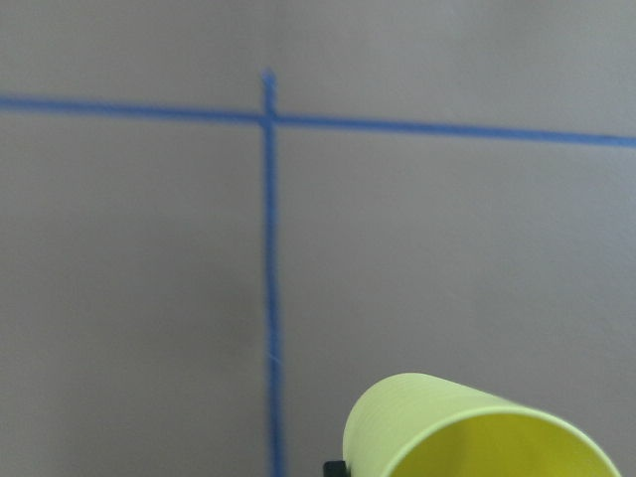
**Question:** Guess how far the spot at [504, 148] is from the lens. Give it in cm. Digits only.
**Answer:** 39.9

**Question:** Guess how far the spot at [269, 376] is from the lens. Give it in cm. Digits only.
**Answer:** 33.3

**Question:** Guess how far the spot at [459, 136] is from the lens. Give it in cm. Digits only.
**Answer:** 39.5

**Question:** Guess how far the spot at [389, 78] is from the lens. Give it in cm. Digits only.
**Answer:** 39.7

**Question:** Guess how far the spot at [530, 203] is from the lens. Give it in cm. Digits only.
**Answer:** 39.2

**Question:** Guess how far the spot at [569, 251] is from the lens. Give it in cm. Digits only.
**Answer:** 38.7

